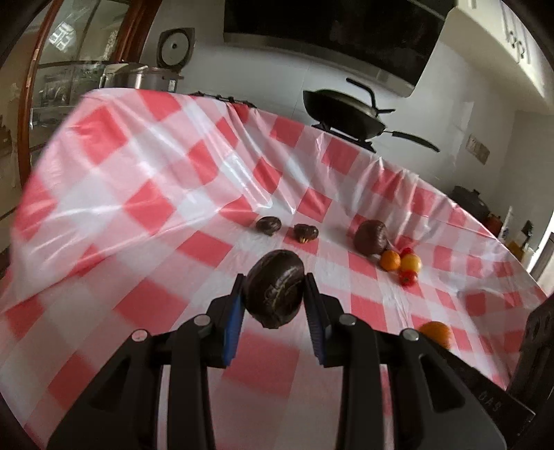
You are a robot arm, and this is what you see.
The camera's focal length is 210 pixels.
the depth at the point at (231, 388)? Reply in plain English. The depth is 13 centimetres.
How far does the camera sit from the point at (256, 288)? Reply in plain English. Roughly 10 centimetres.
Is the point at (209, 92) nearer than 200 centimetres to the camera or not? (yes/no) yes
What's the camera's distance to the point at (431, 315)? Reply in plain English. I'd say 27 centimetres.
